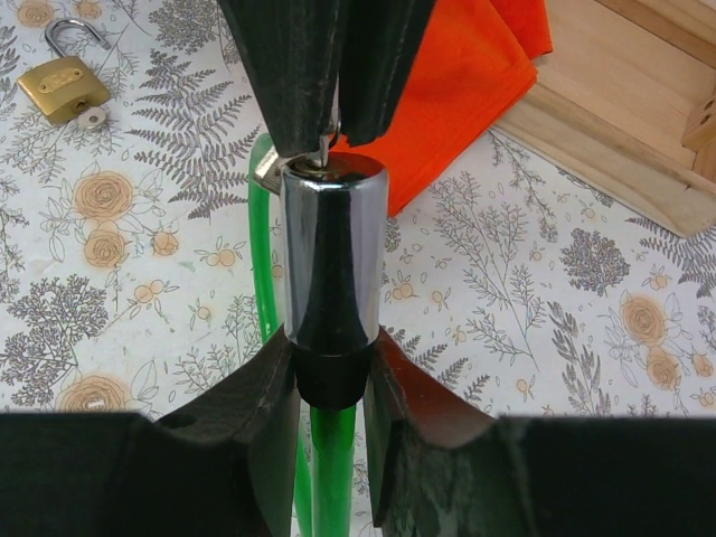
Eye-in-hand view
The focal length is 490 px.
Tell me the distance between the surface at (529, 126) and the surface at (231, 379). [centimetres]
approximately 38.9 centimetres
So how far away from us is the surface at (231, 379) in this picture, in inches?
approximately 3.8 inches
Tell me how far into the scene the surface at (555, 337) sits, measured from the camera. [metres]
approximately 0.376 metres
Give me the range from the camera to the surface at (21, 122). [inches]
approximately 13.4 inches
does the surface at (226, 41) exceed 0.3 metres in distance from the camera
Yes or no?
yes
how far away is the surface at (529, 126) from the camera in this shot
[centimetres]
approximately 41.6 centimetres
